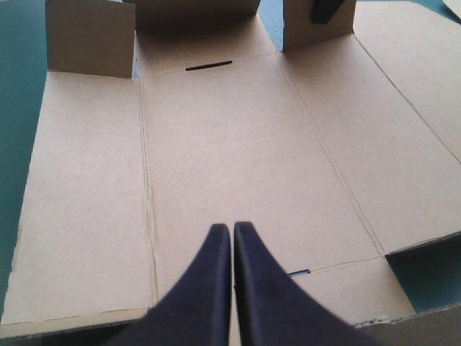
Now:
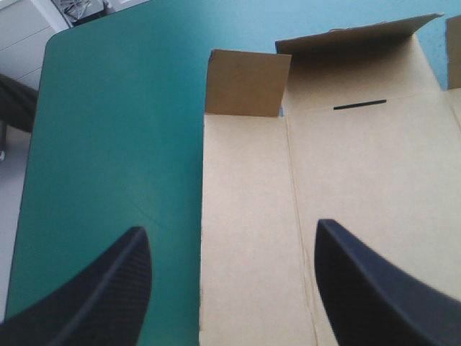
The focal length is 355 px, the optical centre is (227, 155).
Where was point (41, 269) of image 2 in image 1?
out of view
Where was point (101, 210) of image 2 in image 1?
out of view
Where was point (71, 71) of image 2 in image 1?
out of view
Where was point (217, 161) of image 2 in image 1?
[58, 112]
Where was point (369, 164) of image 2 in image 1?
[219, 108]
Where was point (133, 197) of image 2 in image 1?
out of view
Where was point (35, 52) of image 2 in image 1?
out of view
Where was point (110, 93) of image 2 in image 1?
out of view
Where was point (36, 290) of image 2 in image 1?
out of view
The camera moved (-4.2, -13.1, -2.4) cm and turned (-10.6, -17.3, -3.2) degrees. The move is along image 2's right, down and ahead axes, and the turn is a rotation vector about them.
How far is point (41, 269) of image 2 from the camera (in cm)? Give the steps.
Same point in image 1: out of view, so can't triangulate
Estimated depth ≈ 41.9 cm
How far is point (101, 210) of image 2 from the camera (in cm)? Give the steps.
Same point in image 1: out of view, so can't triangulate
Estimated depth ≈ 44.4 cm
